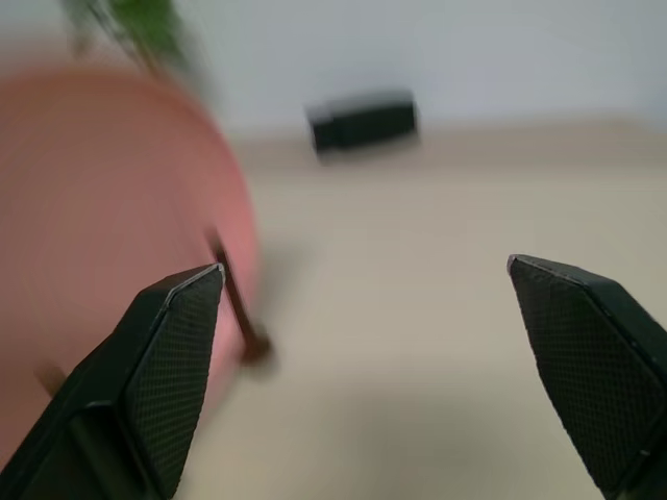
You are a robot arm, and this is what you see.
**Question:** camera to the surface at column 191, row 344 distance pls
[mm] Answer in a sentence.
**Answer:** The surface at column 191, row 344 sits 79 mm from the camera.

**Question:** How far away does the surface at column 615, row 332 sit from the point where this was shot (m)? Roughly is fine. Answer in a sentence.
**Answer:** The surface at column 615, row 332 sits 0.06 m from the camera.

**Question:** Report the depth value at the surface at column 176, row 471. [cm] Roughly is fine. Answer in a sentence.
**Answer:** The surface at column 176, row 471 lies at roughly 7 cm from the camera.

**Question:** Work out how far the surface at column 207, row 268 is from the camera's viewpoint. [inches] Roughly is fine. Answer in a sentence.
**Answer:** The surface at column 207, row 268 is at a depth of 4 in.

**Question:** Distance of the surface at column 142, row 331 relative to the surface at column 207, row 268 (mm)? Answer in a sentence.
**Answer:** The Euclidean distance from the surface at column 207, row 268 to the surface at column 142, row 331 measures 30 mm.

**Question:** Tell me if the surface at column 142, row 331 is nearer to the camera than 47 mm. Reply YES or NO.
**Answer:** NO.

